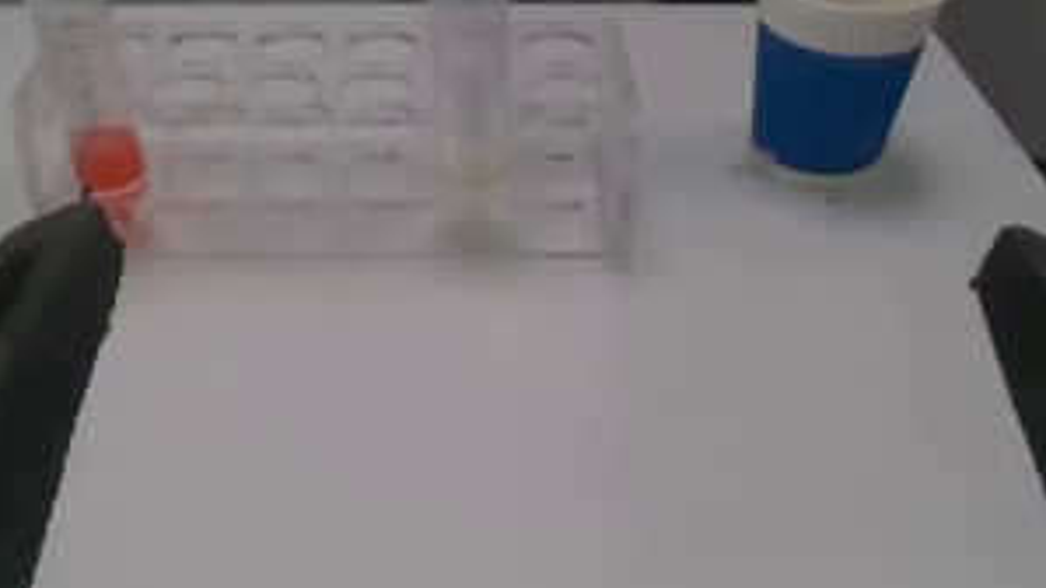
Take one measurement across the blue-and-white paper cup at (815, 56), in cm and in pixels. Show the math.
Actual size ≈ 6.3 cm
Edges: (756, 54), (913, 61)
Size in pixels = √((913 - 756)² + (61 - 54)²) = 157 px
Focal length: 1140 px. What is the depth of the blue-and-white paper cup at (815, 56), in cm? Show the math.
Depth = focal length · actual size / size in pixels = 1140 · 6.3 / 157 = 45.7 cm
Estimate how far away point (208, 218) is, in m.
0.456
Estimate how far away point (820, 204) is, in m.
0.501
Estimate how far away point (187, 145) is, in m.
0.431
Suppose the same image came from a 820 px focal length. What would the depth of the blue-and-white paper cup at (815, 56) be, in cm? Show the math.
Depth = focal length · actual size / size in pixels = 820 · 6.3 / 157 = 32.9 cm
